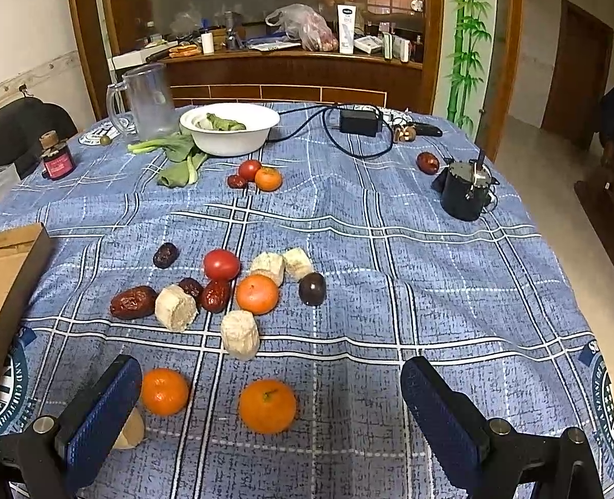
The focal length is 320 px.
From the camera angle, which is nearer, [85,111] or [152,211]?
[152,211]

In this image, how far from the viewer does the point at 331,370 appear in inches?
8.56

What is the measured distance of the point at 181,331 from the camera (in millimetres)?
237

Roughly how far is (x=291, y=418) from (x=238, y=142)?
36.8 centimetres

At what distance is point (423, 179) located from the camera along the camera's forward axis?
42.6 centimetres

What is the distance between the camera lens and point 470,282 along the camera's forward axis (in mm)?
280

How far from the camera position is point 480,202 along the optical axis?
0.340 metres

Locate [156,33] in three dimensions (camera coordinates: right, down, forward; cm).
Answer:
(-64.6, -100.7, 107.2)

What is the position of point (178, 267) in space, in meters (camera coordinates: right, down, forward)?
(-0.124, 0.017, 0.289)

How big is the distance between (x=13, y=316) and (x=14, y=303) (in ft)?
0.042

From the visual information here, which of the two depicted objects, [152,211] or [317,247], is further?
[152,211]

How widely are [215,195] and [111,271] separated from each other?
0.154 metres

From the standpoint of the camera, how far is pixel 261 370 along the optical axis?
217 millimetres

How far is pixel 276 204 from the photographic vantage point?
353 millimetres

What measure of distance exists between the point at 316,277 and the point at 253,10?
1.140 meters

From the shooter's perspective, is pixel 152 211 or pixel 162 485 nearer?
pixel 162 485

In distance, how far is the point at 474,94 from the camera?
2.956 feet

